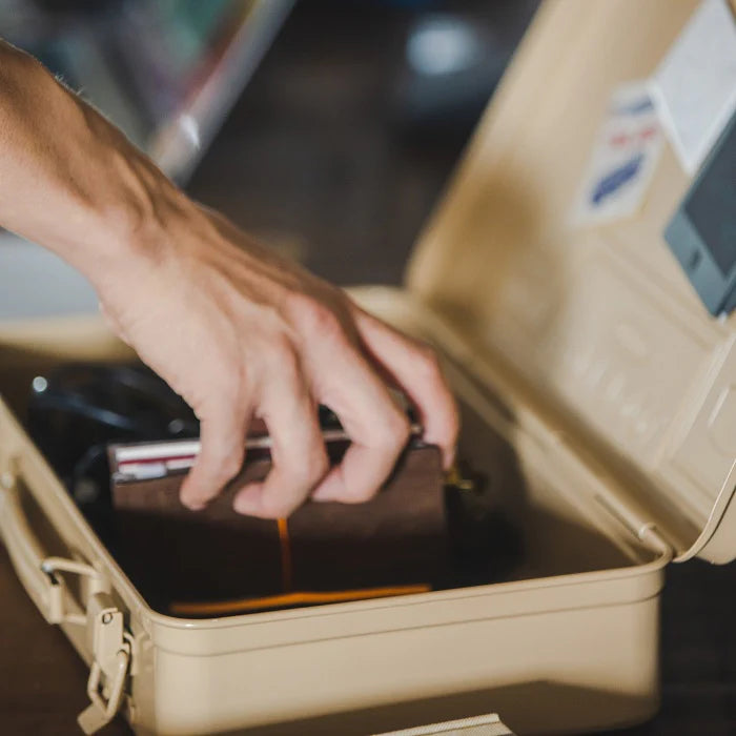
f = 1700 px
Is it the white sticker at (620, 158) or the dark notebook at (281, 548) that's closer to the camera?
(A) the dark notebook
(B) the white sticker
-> A
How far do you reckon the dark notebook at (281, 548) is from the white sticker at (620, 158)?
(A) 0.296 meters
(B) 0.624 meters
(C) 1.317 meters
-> A
